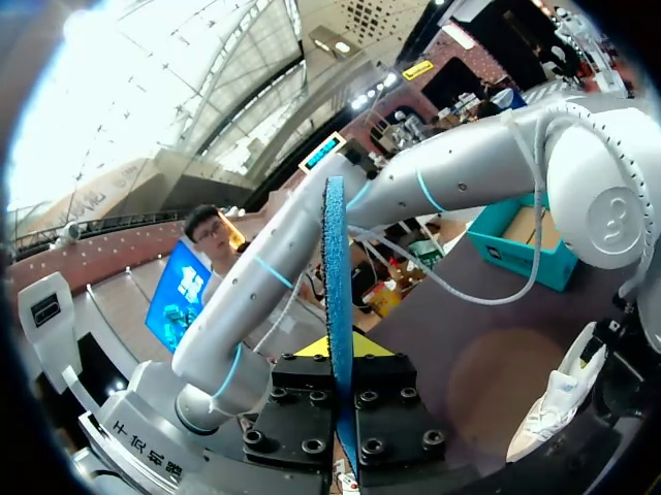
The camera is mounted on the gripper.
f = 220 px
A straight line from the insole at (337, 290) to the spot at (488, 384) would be 52.6 cm long.
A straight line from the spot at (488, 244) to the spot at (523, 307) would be 22.8 cm long.
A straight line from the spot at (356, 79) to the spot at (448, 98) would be 279.2 cm long.
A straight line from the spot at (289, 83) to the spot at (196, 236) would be 618.7 cm long.
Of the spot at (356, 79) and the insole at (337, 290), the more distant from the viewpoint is the spot at (356, 79).
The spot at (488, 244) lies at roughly 56.8 cm from the camera.
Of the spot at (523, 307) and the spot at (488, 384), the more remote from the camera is the spot at (523, 307).
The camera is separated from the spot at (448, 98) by 438.3 cm.
